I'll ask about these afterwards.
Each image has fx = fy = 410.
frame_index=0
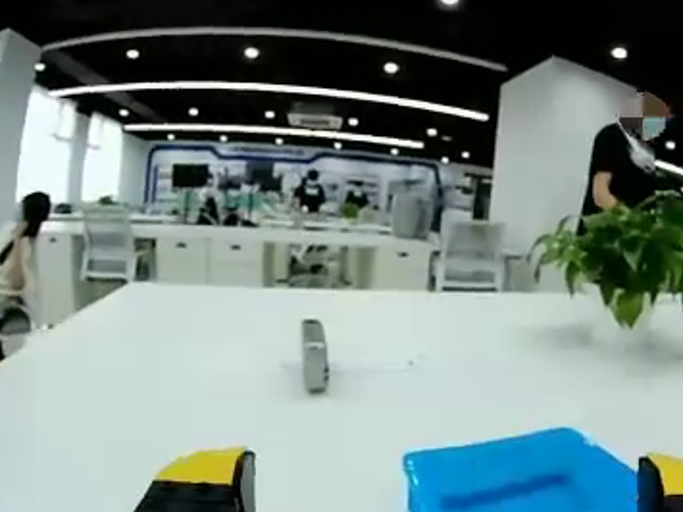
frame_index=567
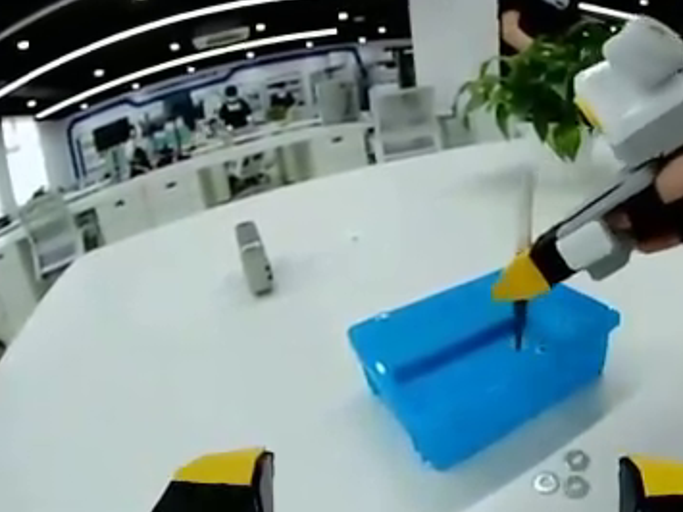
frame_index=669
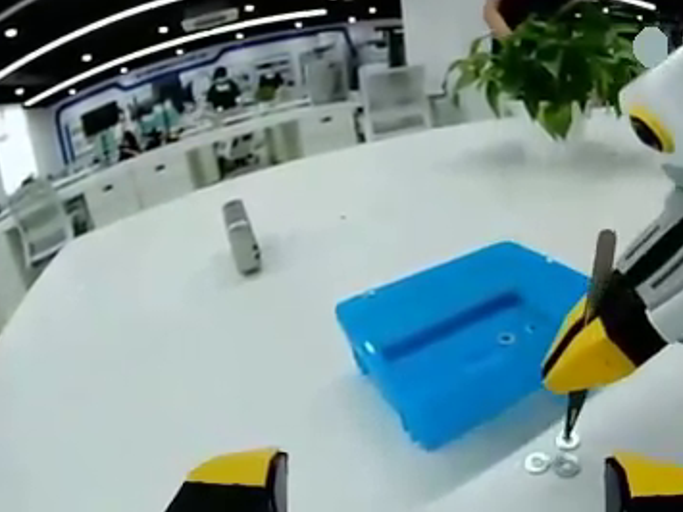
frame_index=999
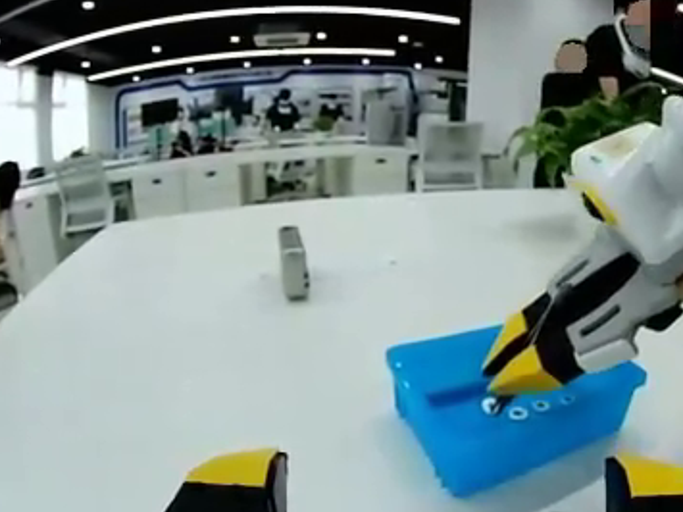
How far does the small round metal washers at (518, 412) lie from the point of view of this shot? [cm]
It's about 28.0 cm away.
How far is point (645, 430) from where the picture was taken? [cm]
About 23.0 cm from the camera.
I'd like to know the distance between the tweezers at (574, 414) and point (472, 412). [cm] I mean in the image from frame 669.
6.1 cm
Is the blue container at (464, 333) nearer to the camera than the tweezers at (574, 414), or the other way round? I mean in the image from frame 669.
Closer: the tweezers
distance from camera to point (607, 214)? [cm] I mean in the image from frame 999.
I'd say 16.0 cm.
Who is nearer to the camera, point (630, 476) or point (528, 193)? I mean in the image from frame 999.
I'd say point (630, 476).
